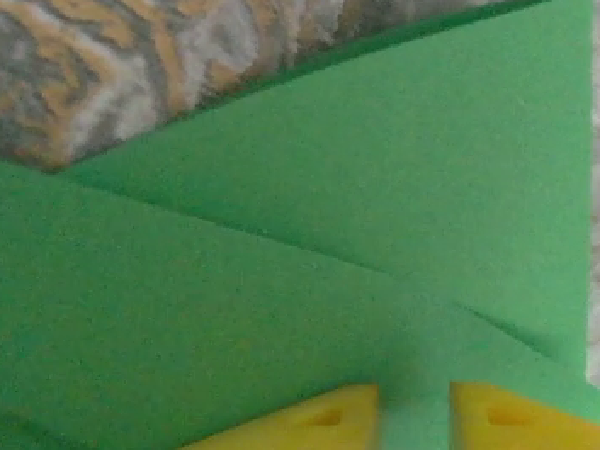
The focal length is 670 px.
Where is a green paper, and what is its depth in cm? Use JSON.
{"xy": [126, 328], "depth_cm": 6.1}
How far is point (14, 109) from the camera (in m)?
0.050
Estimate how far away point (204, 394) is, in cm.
6.9
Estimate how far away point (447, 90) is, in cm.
8.1
